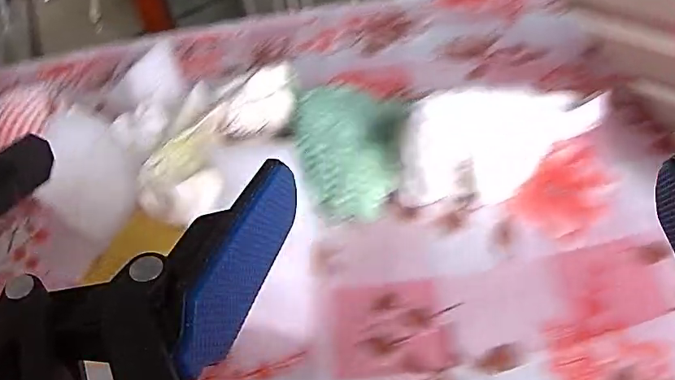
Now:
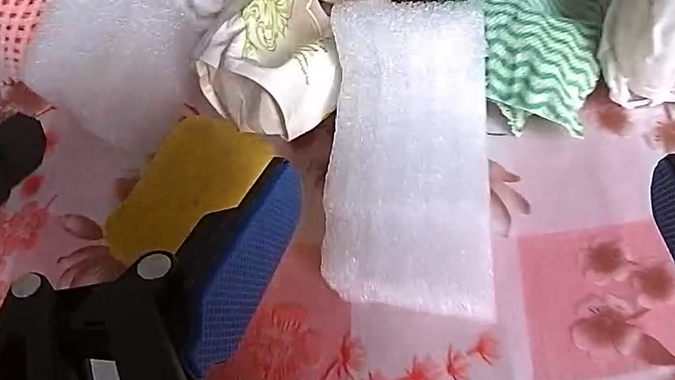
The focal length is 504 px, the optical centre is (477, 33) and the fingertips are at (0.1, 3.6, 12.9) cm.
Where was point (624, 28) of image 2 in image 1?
[406, 150]
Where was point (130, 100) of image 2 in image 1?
[97, 205]
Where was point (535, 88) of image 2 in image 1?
[339, 194]
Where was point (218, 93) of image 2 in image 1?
[148, 203]
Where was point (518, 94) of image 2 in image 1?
[327, 200]
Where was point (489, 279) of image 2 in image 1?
[306, 313]
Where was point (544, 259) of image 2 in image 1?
[346, 302]
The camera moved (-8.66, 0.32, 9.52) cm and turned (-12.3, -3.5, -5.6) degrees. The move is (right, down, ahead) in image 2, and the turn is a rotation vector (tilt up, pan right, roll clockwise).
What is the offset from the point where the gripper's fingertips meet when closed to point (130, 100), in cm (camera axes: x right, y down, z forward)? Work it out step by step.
Match in image 1: (97, 205)
Lens distortion: too large to triangulate
Depth by eye: about 16.1 cm
Right of the camera: about -13.6 cm
Down from the camera: about 2.6 cm
Offset = (right, down, depth) - fingertips = (-13.6, 2.6, 16.1) - (0.1, 3.6, 12.9) = (-13.7, -1.0, 3.2) cm
Between the fingers? no
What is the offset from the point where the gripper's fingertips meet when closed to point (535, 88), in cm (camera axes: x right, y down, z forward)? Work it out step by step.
Match in image 1: (339, 194)
Lens distortion: too large to triangulate
Depth by eye: about 18.5 cm
Right of the camera = (x - centre x) * depth / focal length = (535 - 477) * 18.5 / 504 = 2.1 cm
Down from the camera = (y - centre y) * depth / focal length = (88 - 33) * 18.5 / 504 = 2.0 cm
Offset = (right, down, depth) - fingertips = (2.1, 2.0, 18.5) - (0.1, 3.6, 12.9) = (2.0, -1.6, 5.6) cm
Between the fingers? no
